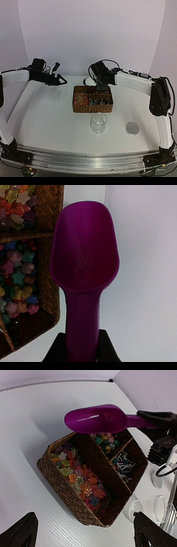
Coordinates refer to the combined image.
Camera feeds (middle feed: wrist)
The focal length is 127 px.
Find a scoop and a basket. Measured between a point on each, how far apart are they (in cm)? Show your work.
Scoop: at (83, 258), depth ≈ 12.3 cm
Basket: at (49, 210), depth ≈ 15.1 cm
Offset across the image ≈ 8.0 cm
Depth offset = 15.1 − 12.3 = 2.8 cm
Distance = √(offset across the image² + depth offset²) = √(8.0² + 2.8²) = 8.5 cm
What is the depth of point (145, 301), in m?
0.357
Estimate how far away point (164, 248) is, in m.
0.286
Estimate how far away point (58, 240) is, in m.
0.119
